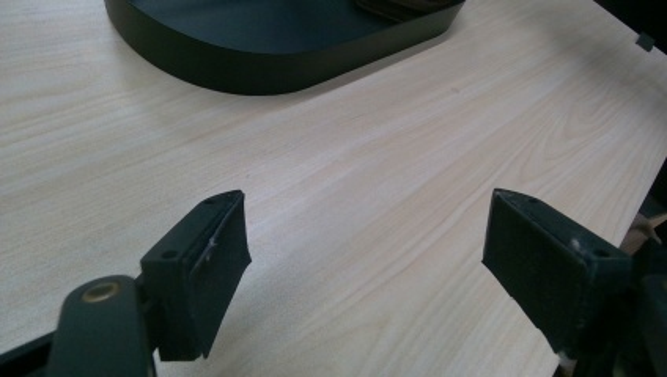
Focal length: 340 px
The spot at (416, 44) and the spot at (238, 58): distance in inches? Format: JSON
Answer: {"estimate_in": 6.2}
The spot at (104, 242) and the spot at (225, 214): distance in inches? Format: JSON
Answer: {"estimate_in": 3.1}
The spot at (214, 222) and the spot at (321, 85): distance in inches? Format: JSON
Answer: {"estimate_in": 6.0}
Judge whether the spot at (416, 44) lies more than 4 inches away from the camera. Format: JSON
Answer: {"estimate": true}
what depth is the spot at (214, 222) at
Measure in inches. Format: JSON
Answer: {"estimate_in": 3.1}
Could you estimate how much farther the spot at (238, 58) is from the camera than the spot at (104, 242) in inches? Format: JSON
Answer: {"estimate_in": 1.4}
